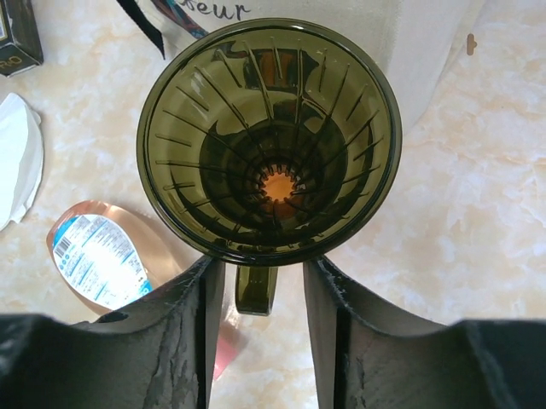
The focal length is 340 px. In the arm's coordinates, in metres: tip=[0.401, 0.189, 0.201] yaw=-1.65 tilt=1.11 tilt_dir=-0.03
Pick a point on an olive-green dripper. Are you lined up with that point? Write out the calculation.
Olive-green dripper: at (269, 141)
Going straight down, the gripper lands at: (264, 252)
Error right in the picture ~ -0.001 m
Error up in the picture ~ 0.064 m
Picture right, in the arm's axes = (cos(yaw), sin(yaw)) = (cos(-1.65), sin(-1.65)) = (-0.079, -0.997)
Picture up, in the arm's axes = (-sin(yaw), cos(yaw)) = (0.997, -0.079)
Move = error right * picture right + error up * picture up = -0.001 * (-0.079, -0.997) + 0.064 * (0.997, -0.079) = (0.064, -0.004) m
Goal = tip + move = (0.401, 0.189) + (0.064, -0.004) = (0.465, 0.185) m
Distance to move = sqrt(0.064**2 + (-0.004)**2) = 0.064 m
Lined up (within 0.02 m)? 0.064 >= 0.02, so no
